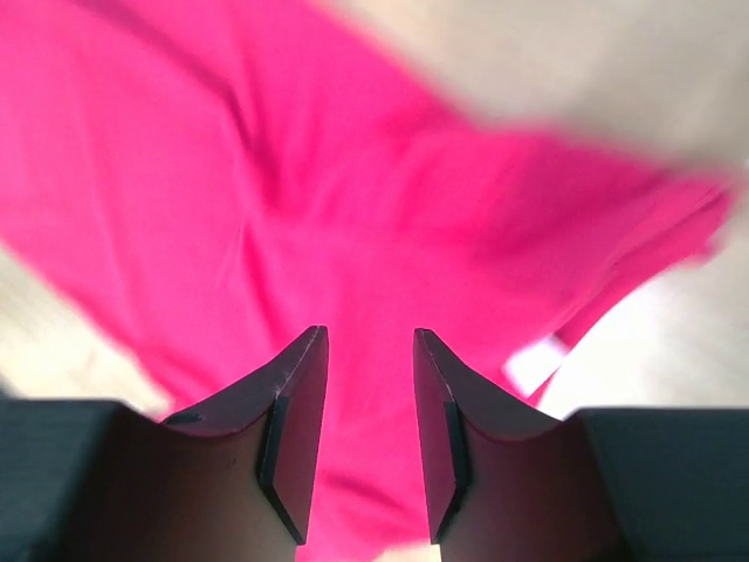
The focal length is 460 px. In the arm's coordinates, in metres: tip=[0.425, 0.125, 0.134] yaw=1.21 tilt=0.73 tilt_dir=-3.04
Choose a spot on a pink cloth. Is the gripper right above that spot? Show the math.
Pink cloth: at (229, 178)
Where the gripper would land: (448, 269)
Offset right in the image ~ -0.149 m
Offset up in the image ~ 0.046 m
Image right, in the arm's axes = (cos(yaw), sin(yaw)) = (cos(1.21), sin(1.21)) = (0.353, 0.936)
Image up, in the arm's axes = (-sin(yaw), cos(yaw)) = (-0.936, 0.353)
Move = offset right * image right + offset up * image up = -0.149 * (0.353, 0.936) + 0.046 * (-0.936, 0.353) = (-0.096, -0.123) m
Goal = tip + move = (0.425, 0.125) + (-0.096, -0.123) = (0.329, 0.002) m
Distance to move = sqrt((-0.096)**2 + (-0.123)**2) = 0.156 m
Lined up (within 0.02 m)? 0.156 >= 0.02, so no
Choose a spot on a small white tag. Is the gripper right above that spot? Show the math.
Small white tag: at (536, 362)
Where the gripper would land: (448, 269)
Offset right in the image ~ 0.051 m
Offset up in the image ~ -0.045 m
Image right, in the arm's axes = (cos(yaw), sin(yaw)) = (cos(1.21), sin(1.21)) = (0.353, 0.936)
Image up, in the arm's axes = (-sin(yaw), cos(yaw)) = (-0.936, 0.353)
Move = offset right * image right + offset up * image up = 0.051 * (0.353, 0.936) + (-0.045) * (-0.936, 0.353) = (0.060, 0.032) m
Goal = tip + move = (0.425, 0.125) + (0.060, 0.032) = (0.485, 0.157) m
Distance to move = sqrt(0.060**2 + 0.032**2) = 0.068 m
Lined up (within 0.02 m)? 0.068 >= 0.02, so no
